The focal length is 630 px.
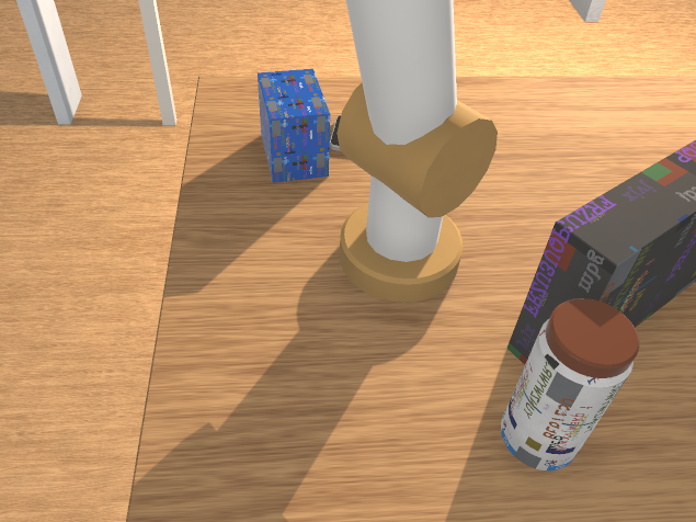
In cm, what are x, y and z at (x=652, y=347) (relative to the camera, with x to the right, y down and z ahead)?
(29.4, 8.3, 60.9)

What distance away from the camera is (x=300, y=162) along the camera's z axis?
2.429 feet

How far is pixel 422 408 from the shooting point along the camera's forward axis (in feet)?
1.807

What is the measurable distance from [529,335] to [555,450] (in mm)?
111

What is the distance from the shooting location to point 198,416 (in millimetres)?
536

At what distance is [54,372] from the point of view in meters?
1.598

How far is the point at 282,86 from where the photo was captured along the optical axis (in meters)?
0.736

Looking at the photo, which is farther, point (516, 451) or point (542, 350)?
point (516, 451)

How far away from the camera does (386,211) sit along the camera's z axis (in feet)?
1.925

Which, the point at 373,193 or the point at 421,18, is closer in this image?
the point at 421,18

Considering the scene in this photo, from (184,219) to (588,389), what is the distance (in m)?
0.461

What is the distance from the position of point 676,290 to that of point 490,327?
0.197 m

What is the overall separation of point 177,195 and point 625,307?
5.762 ft

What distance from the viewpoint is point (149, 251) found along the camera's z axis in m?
1.903

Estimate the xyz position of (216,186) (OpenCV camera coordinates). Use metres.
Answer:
(-0.155, -0.087, 0.743)

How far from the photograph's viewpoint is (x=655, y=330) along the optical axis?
62.3 centimetres

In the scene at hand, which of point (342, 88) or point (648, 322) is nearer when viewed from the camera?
point (648, 322)
